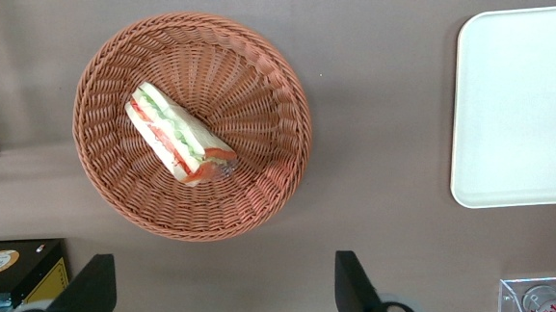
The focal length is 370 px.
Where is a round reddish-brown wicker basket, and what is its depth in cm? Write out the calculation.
Position in the image: (205, 60)
Edge pixels: (73, 126), (310, 126)
Size in the image = 310 − 73 = 237 px
Real size ≈ 29.5 cm
Distance from the camera = focal length × real size / size in the image = 370 × 29.5 / 237 = 46.1 cm
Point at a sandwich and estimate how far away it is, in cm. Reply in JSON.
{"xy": [197, 158], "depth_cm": 39.5}
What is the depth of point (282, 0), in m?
0.473
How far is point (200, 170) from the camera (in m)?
0.401
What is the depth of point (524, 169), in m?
0.507
